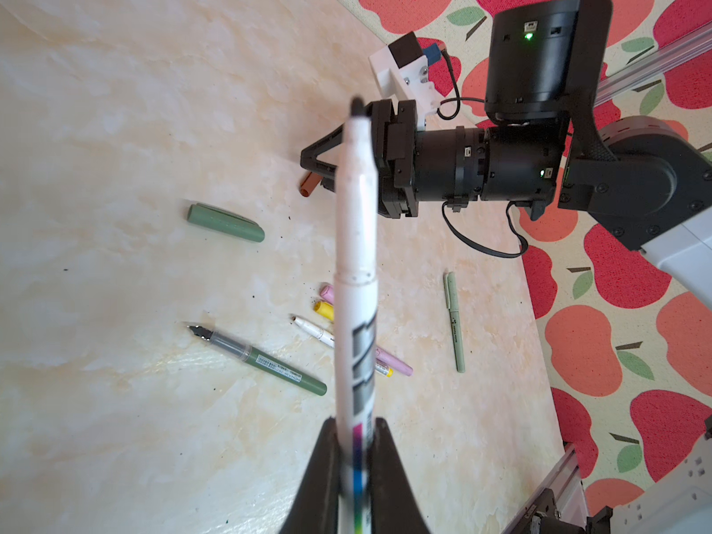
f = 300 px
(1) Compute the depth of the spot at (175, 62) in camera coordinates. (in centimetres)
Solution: 24.1 cm.
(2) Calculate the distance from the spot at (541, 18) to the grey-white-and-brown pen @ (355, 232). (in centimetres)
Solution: 21.3 cm.
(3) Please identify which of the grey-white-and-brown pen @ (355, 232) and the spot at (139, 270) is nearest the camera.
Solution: The grey-white-and-brown pen @ (355, 232).
